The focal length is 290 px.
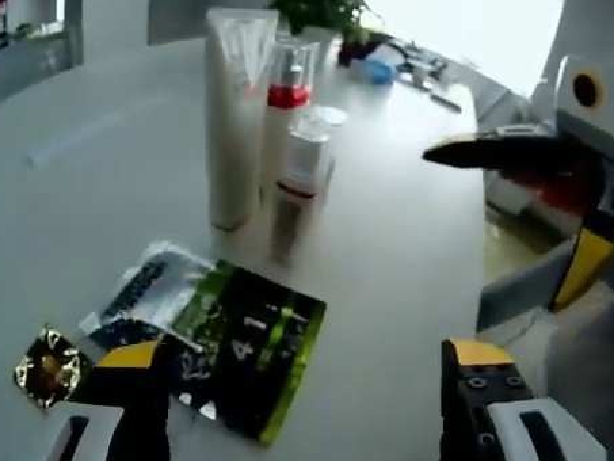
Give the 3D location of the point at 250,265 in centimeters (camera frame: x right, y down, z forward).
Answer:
(-4.7, 2.9, 23.5)

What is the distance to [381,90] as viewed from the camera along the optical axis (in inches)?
28.91

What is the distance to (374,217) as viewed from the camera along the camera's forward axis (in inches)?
12.32

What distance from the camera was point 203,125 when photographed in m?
0.39

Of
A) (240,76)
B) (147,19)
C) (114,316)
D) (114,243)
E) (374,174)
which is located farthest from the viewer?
(147,19)

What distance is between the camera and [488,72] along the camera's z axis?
1.55m

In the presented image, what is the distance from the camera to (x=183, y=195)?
0.28 meters

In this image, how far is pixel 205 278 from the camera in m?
0.21

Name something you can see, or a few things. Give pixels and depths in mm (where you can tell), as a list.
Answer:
- green-black sachet (259, 342): 189 mm
- smaller dark sachet (138, 296): 189 mm
- round white table (8, 201)
- red band (289, 91)
- white tube (231, 111): 149 mm

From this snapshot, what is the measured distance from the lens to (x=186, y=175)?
0.992 ft

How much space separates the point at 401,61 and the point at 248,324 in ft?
2.98

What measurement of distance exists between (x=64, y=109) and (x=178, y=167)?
377mm

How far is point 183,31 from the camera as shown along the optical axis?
2217mm

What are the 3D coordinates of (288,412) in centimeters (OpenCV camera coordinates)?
(-1.1, 11.8, 15.9)

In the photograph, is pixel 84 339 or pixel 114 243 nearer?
pixel 84 339

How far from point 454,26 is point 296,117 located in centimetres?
216.1

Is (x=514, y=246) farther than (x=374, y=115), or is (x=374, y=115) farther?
(x=514, y=246)

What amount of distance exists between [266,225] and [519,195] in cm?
214.1
